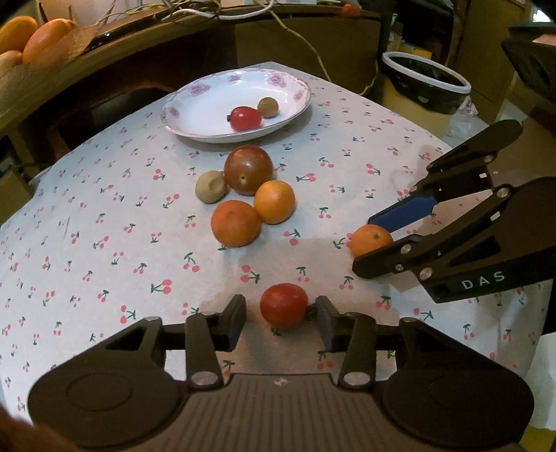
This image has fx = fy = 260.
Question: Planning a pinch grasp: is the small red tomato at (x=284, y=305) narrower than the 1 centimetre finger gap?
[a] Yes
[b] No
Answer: [b] No

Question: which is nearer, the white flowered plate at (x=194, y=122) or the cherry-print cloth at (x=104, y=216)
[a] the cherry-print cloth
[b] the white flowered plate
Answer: [a] the cherry-print cloth

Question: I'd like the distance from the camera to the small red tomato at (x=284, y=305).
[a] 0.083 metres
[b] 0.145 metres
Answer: [b] 0.145 metres

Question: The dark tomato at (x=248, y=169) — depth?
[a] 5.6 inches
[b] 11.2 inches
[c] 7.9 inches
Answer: [c] 7.9 inches

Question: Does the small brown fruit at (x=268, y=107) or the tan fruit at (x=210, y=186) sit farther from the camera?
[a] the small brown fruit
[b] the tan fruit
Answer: [a] the small brown fruit

